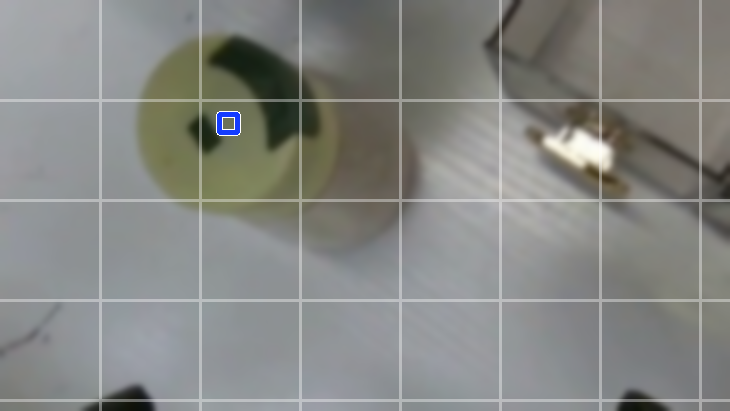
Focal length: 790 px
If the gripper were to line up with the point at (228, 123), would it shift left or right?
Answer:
left
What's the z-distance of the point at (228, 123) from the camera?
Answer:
approximately 20.5 cm
